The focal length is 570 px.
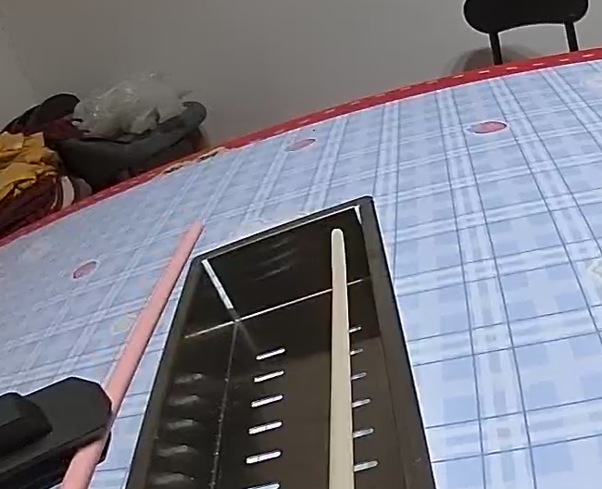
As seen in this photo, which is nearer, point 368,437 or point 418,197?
point 368,437

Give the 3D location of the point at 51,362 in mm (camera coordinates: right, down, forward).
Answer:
(-170, 73, 356)

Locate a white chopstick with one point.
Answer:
[337, 382]

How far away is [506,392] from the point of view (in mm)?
192

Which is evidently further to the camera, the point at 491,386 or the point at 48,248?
the point at 48,248

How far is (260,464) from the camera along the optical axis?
0.205m

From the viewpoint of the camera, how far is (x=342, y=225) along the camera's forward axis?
276mm

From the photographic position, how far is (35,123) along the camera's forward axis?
3.860 feet

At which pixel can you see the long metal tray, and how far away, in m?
(156, 457), 0.177 m

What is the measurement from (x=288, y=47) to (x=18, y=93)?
701mm

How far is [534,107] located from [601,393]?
30.3 cm

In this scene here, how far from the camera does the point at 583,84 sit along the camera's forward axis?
0.434m

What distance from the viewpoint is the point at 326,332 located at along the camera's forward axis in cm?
26.4

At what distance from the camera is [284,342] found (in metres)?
0.269

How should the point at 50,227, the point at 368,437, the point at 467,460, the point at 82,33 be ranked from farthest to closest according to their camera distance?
1. the point at 82,33
2. the point at 50,227
3. the point at 368,437
4. the point at 467,460

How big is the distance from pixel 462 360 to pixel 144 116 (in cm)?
105.7

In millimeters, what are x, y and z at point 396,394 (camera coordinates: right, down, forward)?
(27, 42, 154)

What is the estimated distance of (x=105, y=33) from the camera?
4.259ft

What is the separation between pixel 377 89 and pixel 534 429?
3.936ft
